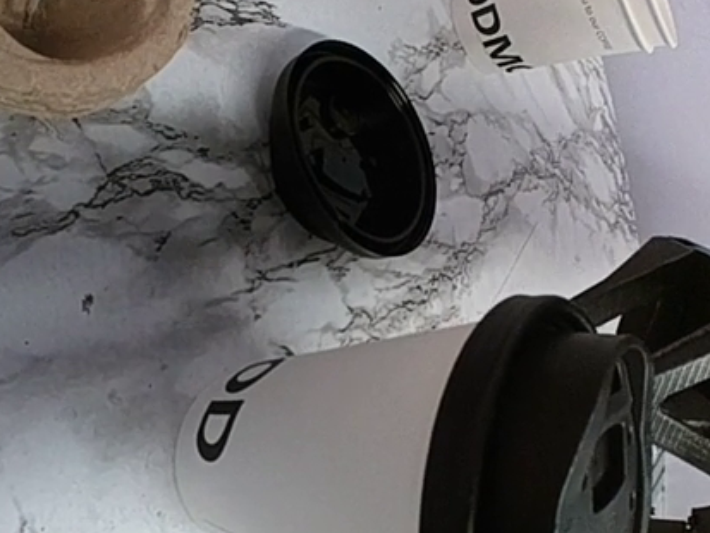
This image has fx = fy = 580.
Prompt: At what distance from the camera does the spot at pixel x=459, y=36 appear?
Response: It's 0.348 meters away.

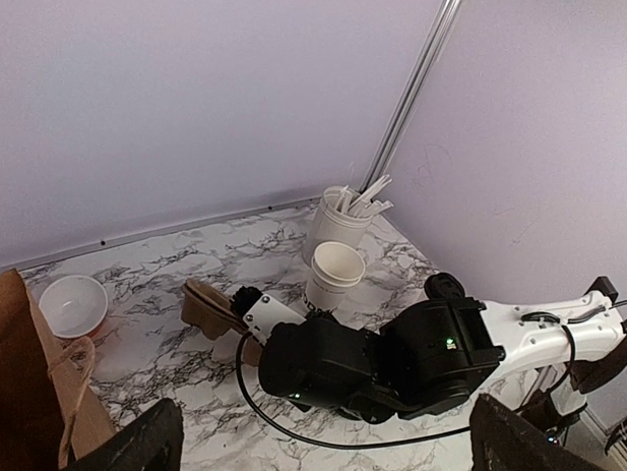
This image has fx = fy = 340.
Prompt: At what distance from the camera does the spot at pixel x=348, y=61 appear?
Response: It's 0.687 meters away.

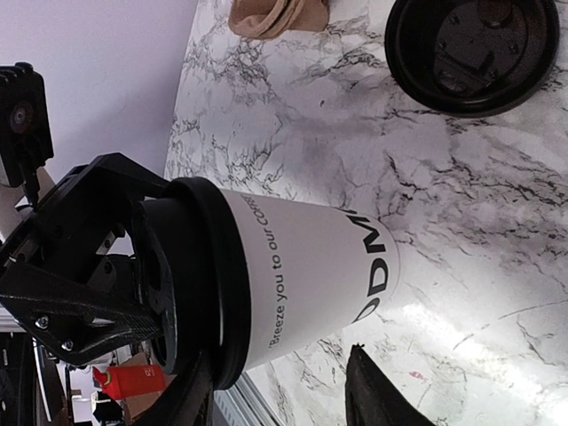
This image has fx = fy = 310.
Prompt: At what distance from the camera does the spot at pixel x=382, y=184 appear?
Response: It's 0.170 meters away.

